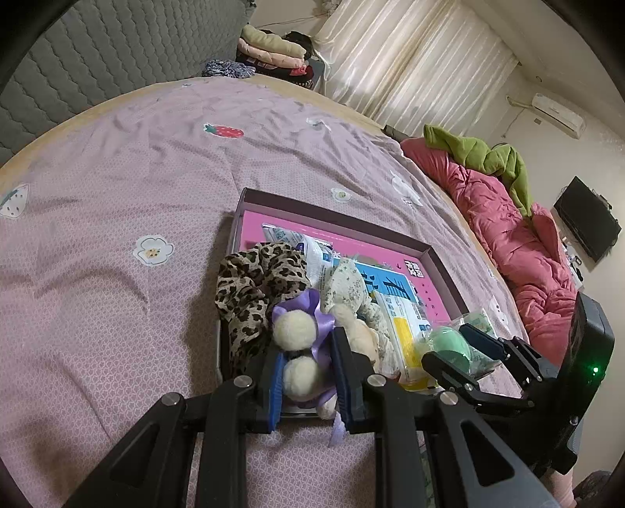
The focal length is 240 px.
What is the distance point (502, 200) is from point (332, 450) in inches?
42.09

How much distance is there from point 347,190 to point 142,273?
33.7 centimetres

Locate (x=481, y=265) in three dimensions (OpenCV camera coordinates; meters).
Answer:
(0.444, -0.022, 0.504)

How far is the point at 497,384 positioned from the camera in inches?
10.11

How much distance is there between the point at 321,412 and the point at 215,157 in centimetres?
33.4

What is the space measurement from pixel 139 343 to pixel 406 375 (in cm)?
20.7

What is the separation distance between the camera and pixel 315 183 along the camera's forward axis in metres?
0.366

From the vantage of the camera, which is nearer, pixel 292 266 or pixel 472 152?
pixel 292 266

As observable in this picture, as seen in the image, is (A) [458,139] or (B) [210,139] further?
(A) [458,139]

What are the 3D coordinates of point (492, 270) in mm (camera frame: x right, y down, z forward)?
(565, -9, 585)

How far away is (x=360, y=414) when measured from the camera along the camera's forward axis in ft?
0.211

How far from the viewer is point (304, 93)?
40.74 inches

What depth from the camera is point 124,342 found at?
12.2 centimetres

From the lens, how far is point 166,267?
0.173 metres

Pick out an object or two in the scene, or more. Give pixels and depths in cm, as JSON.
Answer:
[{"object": "leopard scrunchie", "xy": [254, 289], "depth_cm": 13.8}, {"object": "pink quilt", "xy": [508, 231], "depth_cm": 66.5}, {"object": "lilac printed sheet", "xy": [117, 195], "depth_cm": 18.0}, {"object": "purple bow", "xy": [324, 331], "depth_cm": 11.2}, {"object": "green garment", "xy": [488, 156], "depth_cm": 76.7}]

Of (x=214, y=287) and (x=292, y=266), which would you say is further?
(x=214, y=287)

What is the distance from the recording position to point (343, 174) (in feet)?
1.445

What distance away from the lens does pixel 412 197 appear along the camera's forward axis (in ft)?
1.671
